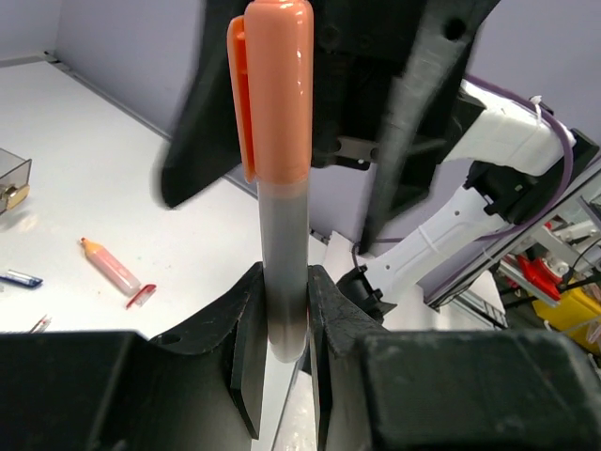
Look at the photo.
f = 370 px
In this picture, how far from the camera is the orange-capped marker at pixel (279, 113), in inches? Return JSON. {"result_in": 3}
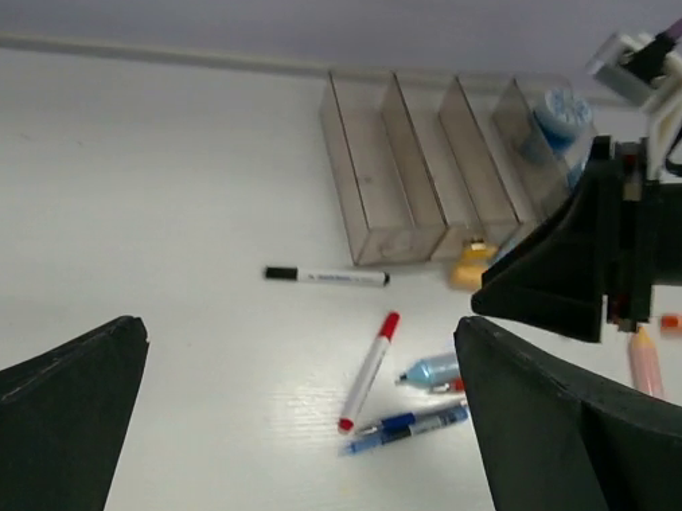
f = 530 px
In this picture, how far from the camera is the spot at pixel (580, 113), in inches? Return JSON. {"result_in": 25}
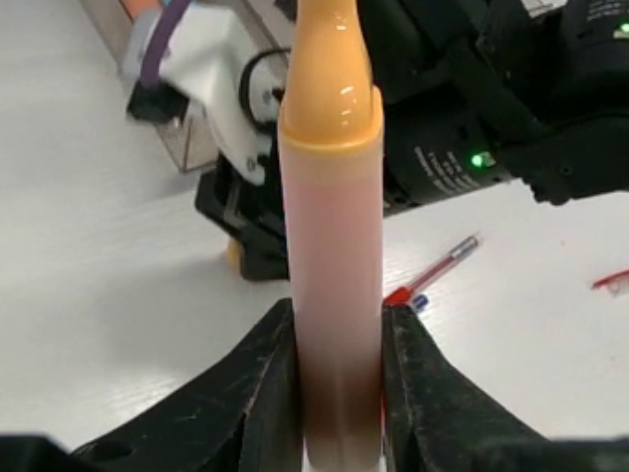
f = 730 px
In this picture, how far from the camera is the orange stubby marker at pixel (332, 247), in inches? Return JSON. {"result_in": 4}
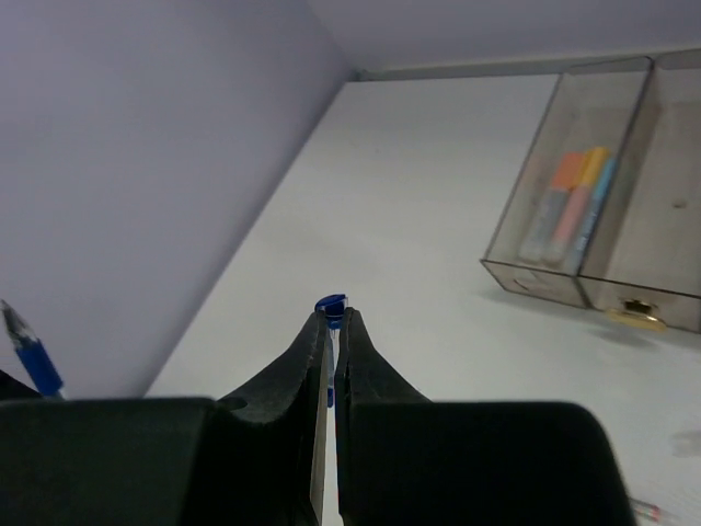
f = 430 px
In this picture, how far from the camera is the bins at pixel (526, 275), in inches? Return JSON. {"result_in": 14}
